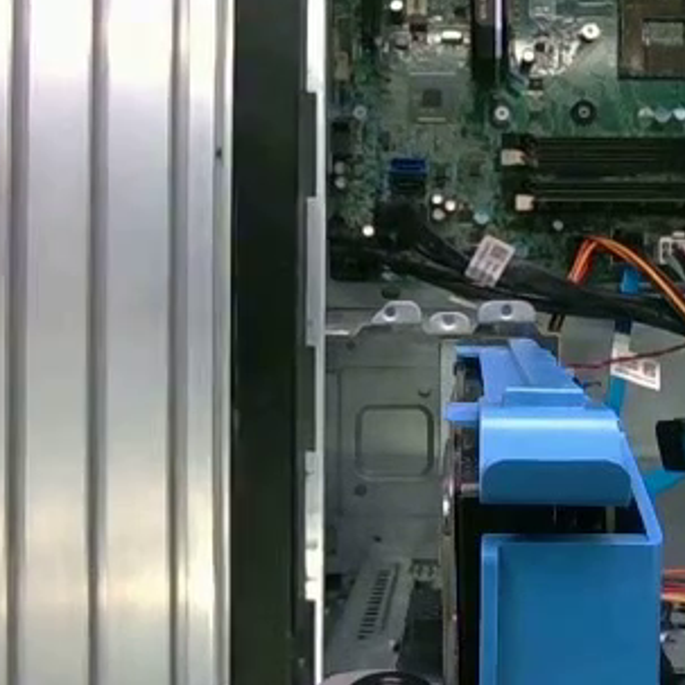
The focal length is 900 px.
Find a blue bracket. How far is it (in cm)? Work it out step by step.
Position in the image: (568, 602)
Opposite edges: (479, 561), (661, 545)
Size in the image = sqrt((661 - 479)**2 + (561 - 545)**2) = 183 px
Real size ~ 2.2 cm
Depth = focal length * real size / size in the image = 900 * 2.2 / 183 = 10.8 cm
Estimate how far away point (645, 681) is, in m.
0.105
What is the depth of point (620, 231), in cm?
40.8
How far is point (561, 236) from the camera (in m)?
0.418
